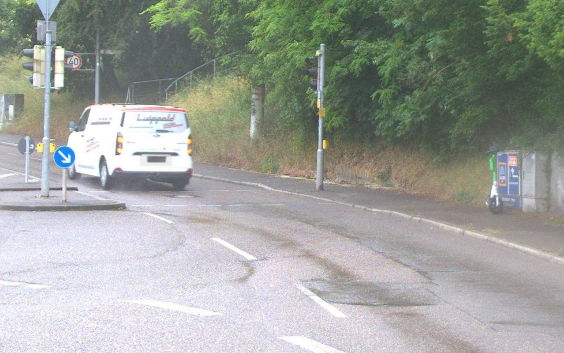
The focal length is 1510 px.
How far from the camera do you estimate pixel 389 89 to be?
3557 centimetres

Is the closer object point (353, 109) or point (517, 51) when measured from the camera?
point (517, 51)

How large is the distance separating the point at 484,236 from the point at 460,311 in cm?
889

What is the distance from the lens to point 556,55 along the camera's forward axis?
22.9m

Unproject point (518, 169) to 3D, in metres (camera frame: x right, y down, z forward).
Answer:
(4.47, -0.12, 28.50)

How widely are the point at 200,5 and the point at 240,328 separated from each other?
2983 centimetres

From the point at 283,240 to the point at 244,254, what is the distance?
2.18 m

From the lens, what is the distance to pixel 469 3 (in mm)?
26387

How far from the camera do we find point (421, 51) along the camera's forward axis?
111ft

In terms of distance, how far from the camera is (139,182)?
34203 millimetres

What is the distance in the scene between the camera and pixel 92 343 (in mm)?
12060

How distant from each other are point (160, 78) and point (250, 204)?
949 inches

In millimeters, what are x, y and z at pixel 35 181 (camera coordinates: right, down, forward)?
(-5595, 119, 34390)

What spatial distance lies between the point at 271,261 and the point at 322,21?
1809 cm

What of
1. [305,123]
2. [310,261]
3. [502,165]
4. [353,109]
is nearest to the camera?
[310,261]

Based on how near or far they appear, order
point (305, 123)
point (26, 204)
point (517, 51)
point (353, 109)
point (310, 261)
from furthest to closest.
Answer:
point (305, 123), point (353, 109), point (26, 204), point (517, 51), point (310, 261)

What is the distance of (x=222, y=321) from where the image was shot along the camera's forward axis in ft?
43.3

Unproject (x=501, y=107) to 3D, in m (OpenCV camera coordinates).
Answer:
(4.17, -1.31, 28.65)

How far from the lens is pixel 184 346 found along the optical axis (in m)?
11.8

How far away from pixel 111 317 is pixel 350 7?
73.1 ft

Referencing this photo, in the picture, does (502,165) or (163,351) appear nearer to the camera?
(163,351)

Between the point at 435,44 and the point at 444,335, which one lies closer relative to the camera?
the point at 444,335

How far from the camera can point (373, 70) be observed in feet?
115
